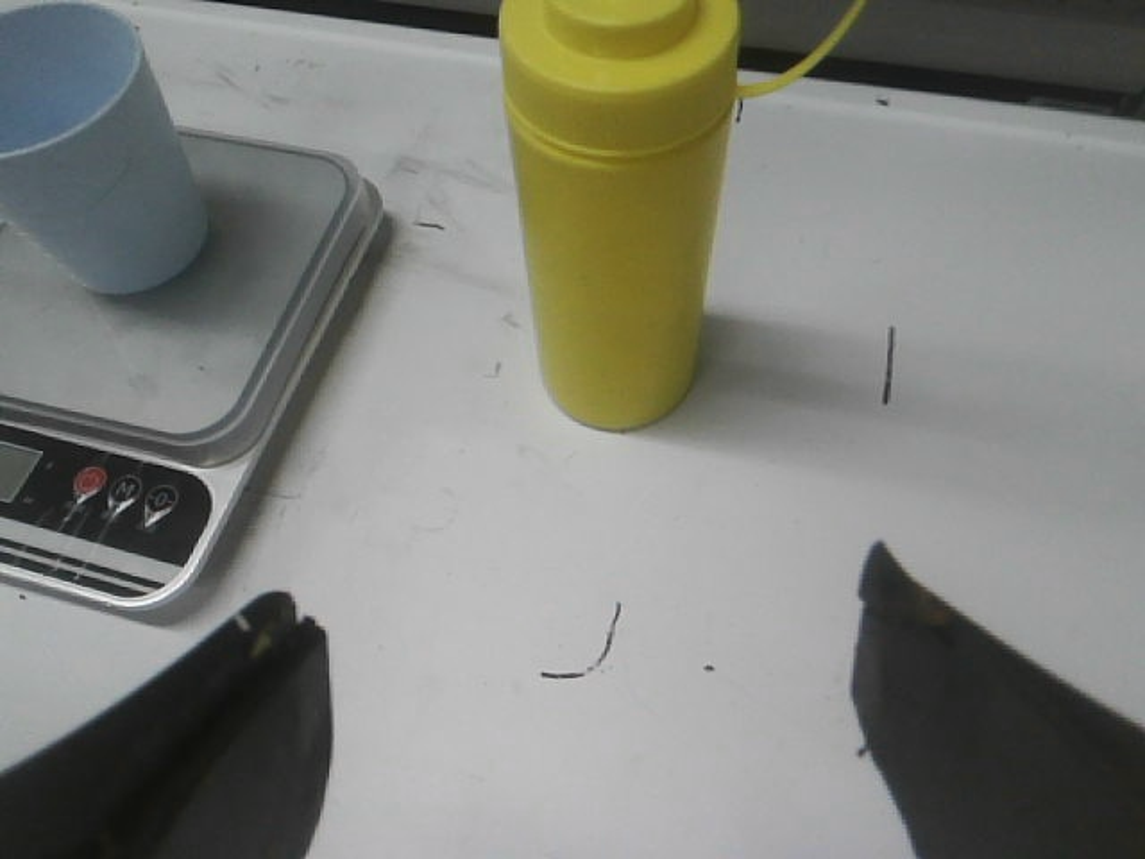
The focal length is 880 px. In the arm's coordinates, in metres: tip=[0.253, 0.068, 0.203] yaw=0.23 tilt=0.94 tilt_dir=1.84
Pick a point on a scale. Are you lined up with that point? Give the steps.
Scale: pixel (145, 401)
Spot straight below the gripper: (625, 846)
Gap right in the picture ≈ -0.164 m
Gap up in the picture ≈ 0.142 m
Picture right, in the arm's axes = (cos(yaw), sin(yaw)) = (cos(0.23), sin(0.23)) = (0.974, 0.228)
Picture up, in the arm's axes = (-sin(yaw), cos(yaw)) = (-0.228, 0.974)
Move = gap right × picture right + gap up × picture up = -0.164 × (0.974, 0.228) + 0.142 × (-0.228, 0.974) = (-0.192, 0.101) m
Goal = tip + move = (0.253, 0.068) + (-0.192, 0.101) = (0.061, 0.169) m
Distance to move = √((-0.192)² + 0.101²) = 0.217 m
Lined up (within 0.02 m)? 0.217 ≥ 0.02, so no
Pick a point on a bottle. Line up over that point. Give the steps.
Bottle: pixel (618, 85)
Spot straight below the gripper: (625, 846)
Gap right in the picture ≈ 0.009 m
Gap up in the picture ≈ 0.140 m
Picture right, in the arm's axes = (cos(yaw), sin(yaw)) = (cos(0.23), sin(0.23)) = (0.974, 0.228)
Picture up, in the arm's axes = (-sin(yaw), cos(yaw)) = (-0.228, 0.974)
Move = gap right × picture right + gap up × picture up = 0.009 × (0.974, 0.228) + 0.140 × (-0.228, 0.974) = (-0.023, 0.138) m
Goal = tip + move = (0.253, 0.068) + (-0.023, 0.138) = (0.230, 0.206) m
Distance to move = √((-0.023)² + 0.138²) = 0.140 m
Lined up before moving (within 0.02 m)? 0.140 ≥ 0.02, so no
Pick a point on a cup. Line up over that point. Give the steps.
Cup: pixel (97, 183)
Spot straight below the gripper: (625, 846)
Gap right in the picture ≈ -0.158 m
Gap up in the picture ≈ 0.182 m
Picture right, in the arm's axes = (cos(yaw), sin(yaw)) = (cos(0.23), sin(0.23)) = (0.974, 0.228)
Picture up, in the arm's axes = (-sin(yaw), cos(yaw)) = (-0.228, 0.974)
Move = gap right × picture right + gap up × picture up = -0.158 × (0.974, 0.228) + 0.182 × (-0.228, 0.974) = (-0.195, 0.141) m
Goal = tip + move = (0.253, 0.068) + (-0.195, 0.141) = (0.058, 0.209) m
Distance to move = √((-0.195)² + 0.141²) = 0.241 m
Lined up before moving (within 0.02 m)? 0.241 ≥ 0.02, so no
